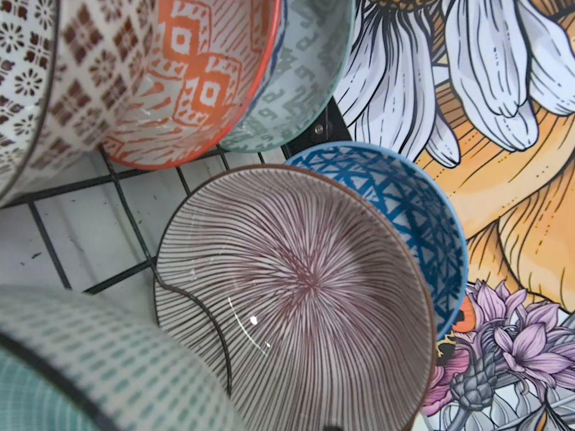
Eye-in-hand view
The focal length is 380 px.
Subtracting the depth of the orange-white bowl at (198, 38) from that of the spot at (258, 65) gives -2.2 in.
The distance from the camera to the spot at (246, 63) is 6.7 in.
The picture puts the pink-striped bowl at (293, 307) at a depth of 7.5 in.
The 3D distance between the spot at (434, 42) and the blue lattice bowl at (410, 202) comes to 5.8 in.
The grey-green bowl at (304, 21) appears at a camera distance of 8.0 in.
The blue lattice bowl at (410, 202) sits 8.3 in from the camera.
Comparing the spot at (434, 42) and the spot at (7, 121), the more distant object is the spot at (434, 42).
